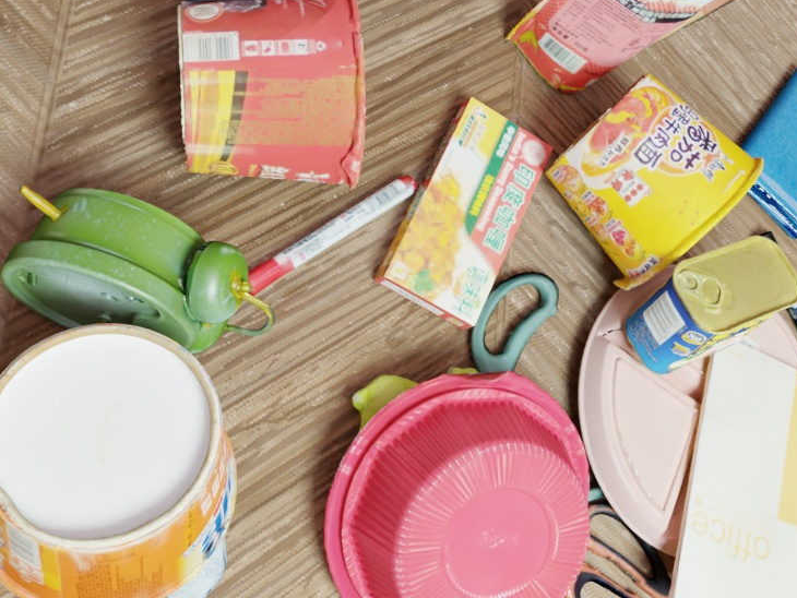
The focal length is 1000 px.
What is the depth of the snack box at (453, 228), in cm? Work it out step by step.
Edge pixels: (514, 123), (421, 306)
Actual span ≈ 15.2 cm
Span in the image = √((514 − 421)² + (306 − 123)²) = 205 px
Distance from the camera = focal length × actual span ÷ span in the image = 1000 × 15.2 ÷ 205 = 74.1 cm
